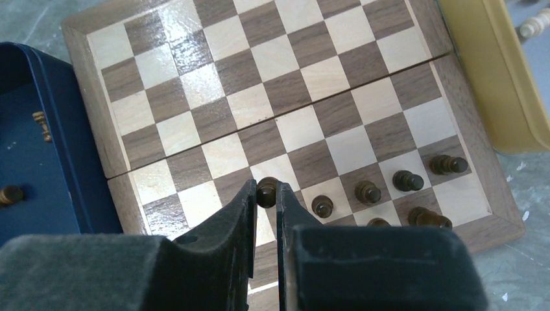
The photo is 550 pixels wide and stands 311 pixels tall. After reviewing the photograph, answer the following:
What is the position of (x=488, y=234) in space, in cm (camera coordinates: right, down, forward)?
(15.1, 5.9, 20.2)

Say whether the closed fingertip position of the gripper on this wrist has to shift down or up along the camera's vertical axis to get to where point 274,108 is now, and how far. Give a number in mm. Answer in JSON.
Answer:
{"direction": "up", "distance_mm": 54}

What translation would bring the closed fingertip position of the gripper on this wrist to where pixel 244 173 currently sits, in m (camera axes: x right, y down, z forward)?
(-0.022, -0.003, 0.068)

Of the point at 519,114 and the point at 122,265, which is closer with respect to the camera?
the point at 122,265

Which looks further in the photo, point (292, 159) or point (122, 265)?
point (292, 159)

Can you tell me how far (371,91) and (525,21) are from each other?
0.14 metres

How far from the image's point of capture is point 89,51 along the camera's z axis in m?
0.23

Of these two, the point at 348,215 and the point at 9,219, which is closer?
the point at 348,215

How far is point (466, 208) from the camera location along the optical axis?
20.4 centimetres

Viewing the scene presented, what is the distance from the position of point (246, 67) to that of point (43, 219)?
0.762 ft

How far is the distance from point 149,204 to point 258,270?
101 mm

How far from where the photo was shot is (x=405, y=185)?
192mm

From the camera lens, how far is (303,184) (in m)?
0.21

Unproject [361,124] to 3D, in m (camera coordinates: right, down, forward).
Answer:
(0.061, -0.023, 0.212)

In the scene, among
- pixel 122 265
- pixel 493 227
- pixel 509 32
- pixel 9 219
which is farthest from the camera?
pixel 9 219

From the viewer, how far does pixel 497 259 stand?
0.735 ft

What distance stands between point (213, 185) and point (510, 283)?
0.25m

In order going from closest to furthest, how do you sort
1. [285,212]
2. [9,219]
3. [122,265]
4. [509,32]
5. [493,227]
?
[122,265] → [285,212] → [509,32] → [493,227] → [9,219]

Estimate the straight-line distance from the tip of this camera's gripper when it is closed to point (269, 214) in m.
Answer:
0.07

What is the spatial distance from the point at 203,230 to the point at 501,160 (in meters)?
0.25

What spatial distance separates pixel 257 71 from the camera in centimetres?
22.0

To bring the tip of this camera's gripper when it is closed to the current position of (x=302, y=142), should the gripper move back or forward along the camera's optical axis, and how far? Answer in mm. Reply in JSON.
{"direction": "forward", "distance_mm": 66}

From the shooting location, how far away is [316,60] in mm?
216

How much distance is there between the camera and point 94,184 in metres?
0.21

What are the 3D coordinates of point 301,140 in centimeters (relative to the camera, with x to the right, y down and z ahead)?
(1.7, -1.0, 21.5)

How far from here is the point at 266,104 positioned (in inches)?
8.59

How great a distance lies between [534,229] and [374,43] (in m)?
0.20
